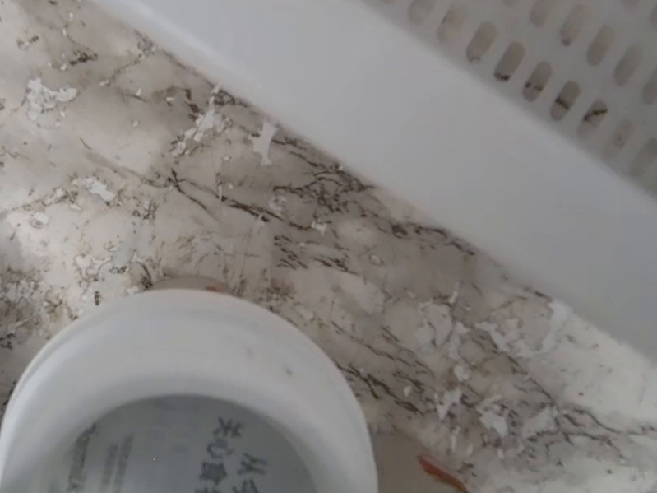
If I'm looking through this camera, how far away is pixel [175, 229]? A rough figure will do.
6 inches

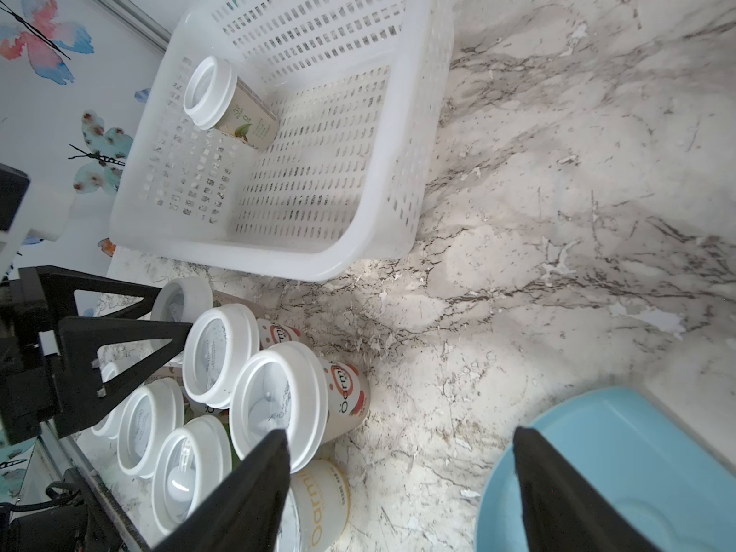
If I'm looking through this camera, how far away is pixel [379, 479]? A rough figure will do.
9 inches

